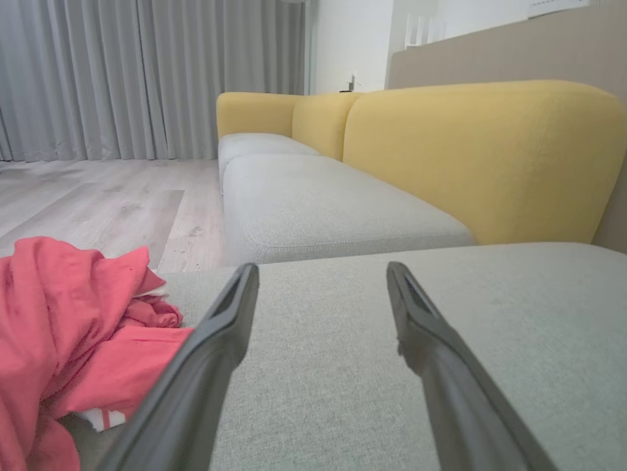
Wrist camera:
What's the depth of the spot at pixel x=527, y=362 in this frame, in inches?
About 10.7 in.
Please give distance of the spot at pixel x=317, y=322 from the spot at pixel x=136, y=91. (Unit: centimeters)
It's about 369.6 cm.
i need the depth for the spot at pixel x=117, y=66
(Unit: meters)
Maybe 3.093 m.
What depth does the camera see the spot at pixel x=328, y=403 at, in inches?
Close to 9.1 in.
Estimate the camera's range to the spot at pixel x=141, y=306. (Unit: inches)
The spot at pixel x=141, y=306 sits about 10.6 in away.
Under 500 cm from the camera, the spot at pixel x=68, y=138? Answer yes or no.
yes
